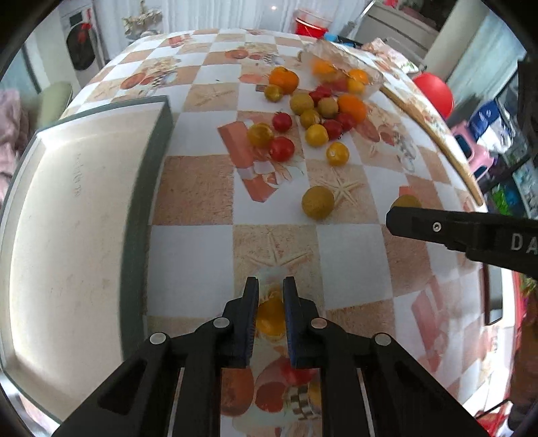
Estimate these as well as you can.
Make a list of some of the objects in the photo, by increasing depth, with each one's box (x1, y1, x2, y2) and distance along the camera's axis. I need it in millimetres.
red cherry tomato: [281, 359, 317, 386]; 110 mm
orange fruit: [256, 295, 285, 336]; 117 mm
red cherry tomato: [269, 136, 295, 162]; 163 mm
orange fruit: [247, 123, 274, 148]; 165 mm
orange fruit: [326, 142, 349, 166]; 174 mm
orange fruit: [305, 124, 329, 147]; 178 mm
red cherry tomato: [272, 112, 293, 133]; 180 mm
red cherry tomato: [322, 119, 343, 140]; 184 mm
orange fruit: [338, 94, 368, 123]; 195 mm
red cherry tomato: [335, 113, 357, 132]; 195 mm
orange fruit: [268, 66, 299, 94]; 198 mm
orange fruit: [347, 78, 365, 94]; 203 mm
red cherry tomato: [309, 90, 324, 105]; 207 mm
red cherry tomato: [315, 85, 332, 98]; 213 mm
orange fruit: [348, 69, 370, 85]; 229 mm

